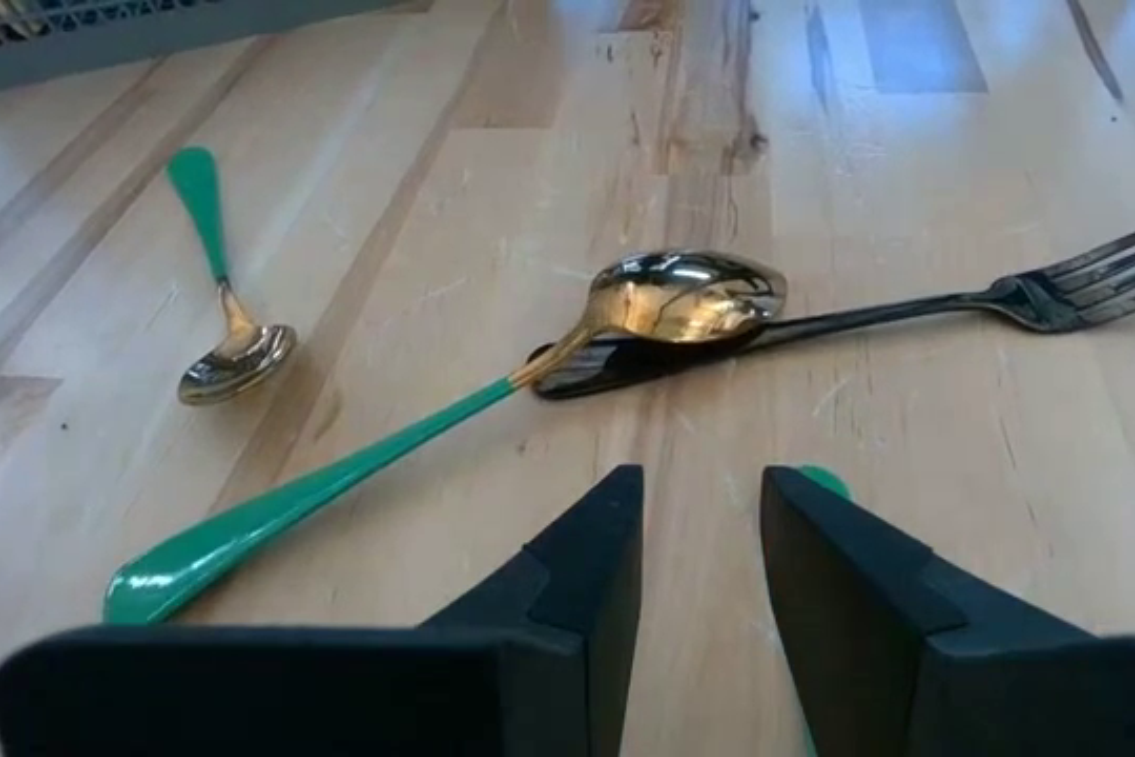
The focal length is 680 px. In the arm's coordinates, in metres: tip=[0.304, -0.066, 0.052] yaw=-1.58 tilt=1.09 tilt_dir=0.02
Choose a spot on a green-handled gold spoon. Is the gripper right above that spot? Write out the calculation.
Green-handled gold spoon: at (669, 301)
Going straight down, the gripper lands at: (684, 636)
Error right in the image ~ 0.001 m
Error up in the image ~ 0.088 m
Image right, in the arm's axes = (cos(yaw), sin(yaw)) = (cos(-1.58), sin(-1.58)) = (-0.009, -1.000)
Image up, in the arm's axes = (-sin(yaw), cos(yaw)) = (1.000, -0.009)
Move = error right * image right + error up * image up = 0.001 * (-0.009, -1.000) + 0.088 * (1.000, -0.009) = (0.088, -0.002) m
Target = tip + move = (0.304, -0.066) + (0.088, -0.002) = (0.392, -0.068) m
Distance to move = sqrt(0.088**2 + (-0.002)**2) = 0.088 m
Lined up (within 0.02 m)? 0.088 >= 0.02, so no
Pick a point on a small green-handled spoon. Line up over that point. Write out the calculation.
Small green-handled spoon: at (228, 352)
Going straight down, the gripper lands at: (684, 636)
Error right in the image ~ -0.136 m
Error up in the image ~ 0.090 m
Image right, in the arm's axes = (cos(yaw), sin(yaw)) = (cos(-1.58), sin(-1.58)) = (-0.009, -1.000)
Image up, in the arm's axes = (-sin(yaw), cos(yaw)) = (1.000, -0.009)
Move = error right * image right + error up * image up = -0.136 * (-0.009, -1.000) + 0.090 * (1.000, -0.009) = (0.091, 0.135) m
Target = tip + move = (0.304, -0.066) + (0.091, 0.135) = (0.395, 0.069) m
Distance to move = sqrt(0.091**2 + 0.135**2) = 0.163 m
Already lined up (within 0.02 m)? 0.163 >= 0.02, so no
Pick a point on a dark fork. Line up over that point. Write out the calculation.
Dark fork: at (1039, 289)
Going straight down, the gripper lands at: (684, 636)
Error right in the image ~ 0.111 m
Error up in the image ~ 0.096 m
Image right, in the arm's axes = (cos(yaw), sin(yaw)) = (cos(-1.58), sin(-1.58)) = (-0.009, -1.000)
Image up, in the arm's axes = (-sin(yaw), cos(yaw)) = (1.000, -0.009)
Move = error right * image right + error up * image up = 0.111 * (-0.009, -1.000) + 0.096 * (1.000, -0.009) = (0.095, -0.112) m
Target = tip + move = (0.304, -0.066) + (0.095, -0.112) = (0.399, -0.178) m
Distance to move = sqrt(0.095**2 + (-0.112)**2) = 0.147 m
Already lined up (within 0.02 m)? 0.147 >= 0.02, so no
